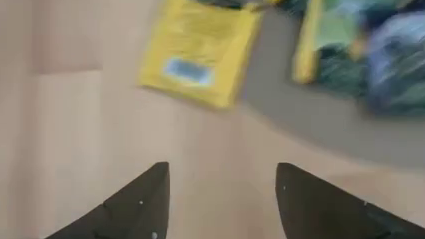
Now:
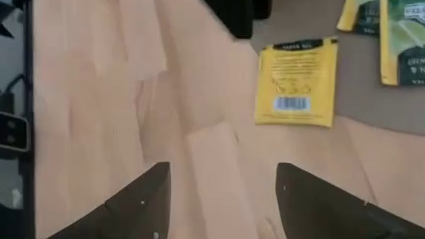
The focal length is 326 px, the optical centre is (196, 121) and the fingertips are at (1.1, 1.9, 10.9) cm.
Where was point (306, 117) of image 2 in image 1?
[200, 92]
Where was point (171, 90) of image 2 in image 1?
[30, 3]
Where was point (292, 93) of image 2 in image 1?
[192, 58]
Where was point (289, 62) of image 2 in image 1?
[198, 18]
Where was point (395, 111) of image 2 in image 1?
[295, 111]
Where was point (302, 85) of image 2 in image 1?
[206, 52]
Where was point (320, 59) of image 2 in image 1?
[234, 26]
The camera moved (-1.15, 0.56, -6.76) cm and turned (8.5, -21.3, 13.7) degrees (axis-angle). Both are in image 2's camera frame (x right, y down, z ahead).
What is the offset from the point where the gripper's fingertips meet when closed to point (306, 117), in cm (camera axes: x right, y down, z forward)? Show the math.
Same point in image 1: (200, 92)
Lens distortion: small
Without the rotation = (200, 92) rotated by (-8.5, 21.3, -13.7) degrees = (325, 125)
Parallax in x = 325 - 306 = 19 px
Pixels from centre = 325 - 196 = 129 px
Depth = (focal length · move right - pixels from centre · move ahead) / parallax = (326 · (-1.15) - 129 · (-6.76)) / 19 = (-374.9 - (-872.04)) / 19 = 497.14 / 19 = 26.2 cm
Right of the camera = (x - centre x) · depth / focal length = (306 - 196) · 26.2 / 326 = 8.8 cm
Down from the camera = (y - centre y) · depth / focal length = (117 - 121) · 26.2 / 326 = -0.3 cm
From the fingertips = (right, down, depth) - fingertips = (8.8, -0.3, 26.2) - (1.1, 1.9, 10.9) = (7.7, -2.2, 15.3) cm
If I closed now, would that point be between the fingertips? no
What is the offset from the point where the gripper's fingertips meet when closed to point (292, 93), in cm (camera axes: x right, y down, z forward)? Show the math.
Same point in image 1: (192, 58)
Lens distortion: small
Without the rotation = (192, 58) rotated by (-8.5, 21.3, -13.7) degrees = (306, 93)
Parallax in x = 306 - 292 = 14 px
Pixels from centre = 306 - 196 = 110 px
Depth = (focal length · move right - pixels from centre · move ahead) / parallax = (326 · (-1.15) - 110 · (-6.76)) / 14 = (-374.9 - (-743.6)) / 14 = 368.7 / 14 = 26.3 cm
Right of the camera = (x - centre x) · depth / focal length = (292 - 196) · 26.3 / 326 = 7.7 cm
Down from the camera = (y - centre y) · depth / focal length = (93 - 121) · 26.3 / 326 = -2.3 cm
From the fingertips = (right, down, depth) - fingertips = (7.7, -2.3, 26.3) - (1.1, 1.9, 10.9) = (6.6, -4.2, 15.4) cm
If I closed now, would that point be between the fingertips? no
